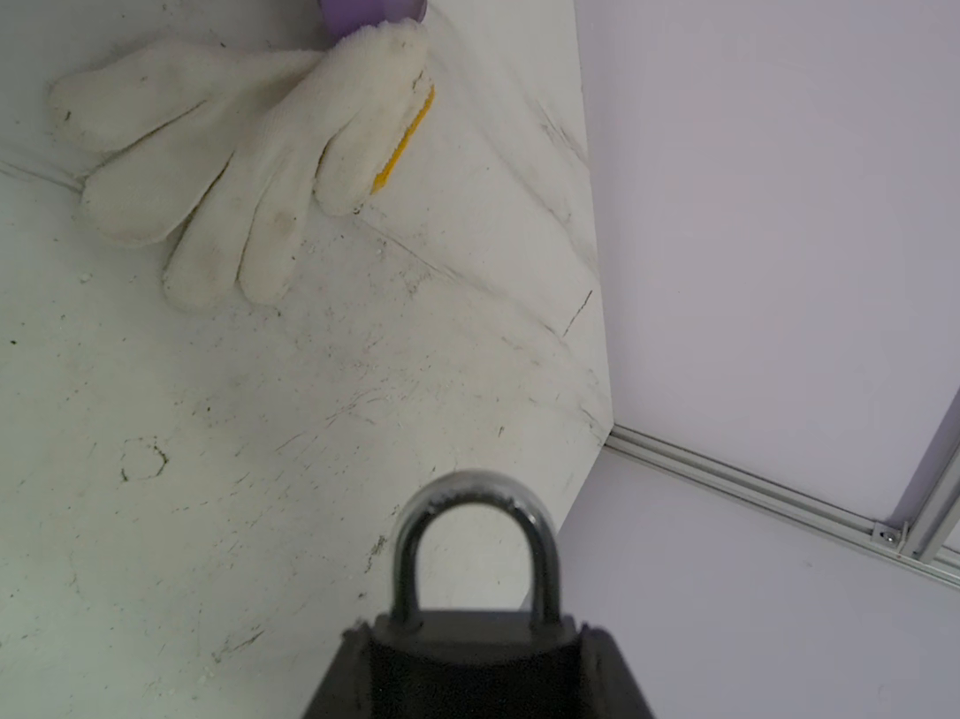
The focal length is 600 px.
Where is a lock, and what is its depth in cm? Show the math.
Pixel: (474, 674)
Opposite edges: (371, 657), (579, 657)
Size in the image = 579 - 371 = 208 px
True size: about 3.1 cm
Distance from the camera = focal length * true size / size in the image = 600 * 3.1 / 208 = 8.9 cm
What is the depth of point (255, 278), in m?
0.292
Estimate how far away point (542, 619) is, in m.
0.096
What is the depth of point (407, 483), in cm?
45.8
